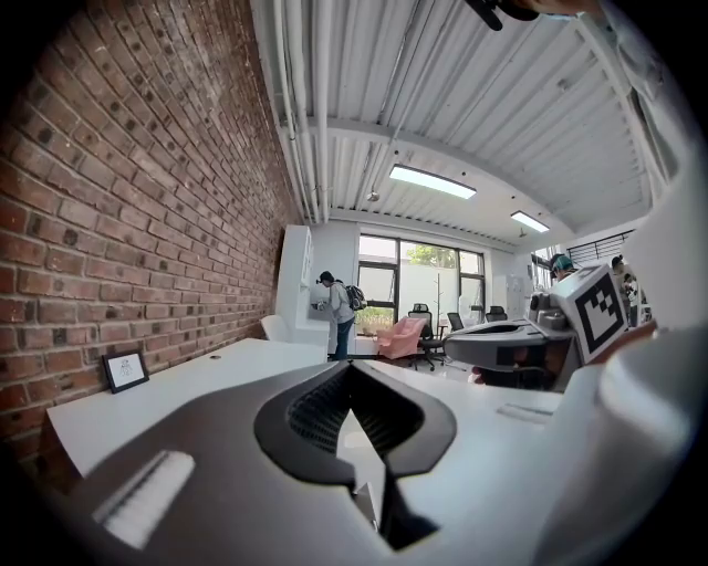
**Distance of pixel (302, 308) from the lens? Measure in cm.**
229.7 centimetres or so.

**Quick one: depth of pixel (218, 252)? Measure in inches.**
Pixel (218, 252) sits about 30.6 inches away.

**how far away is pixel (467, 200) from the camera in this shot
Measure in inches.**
Pixel (467, 200) sits about 100.3 inches away.

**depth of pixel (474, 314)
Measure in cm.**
I'd estimate 395.6 centimetres.

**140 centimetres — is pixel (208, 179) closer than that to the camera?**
yes

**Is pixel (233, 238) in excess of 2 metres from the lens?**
no

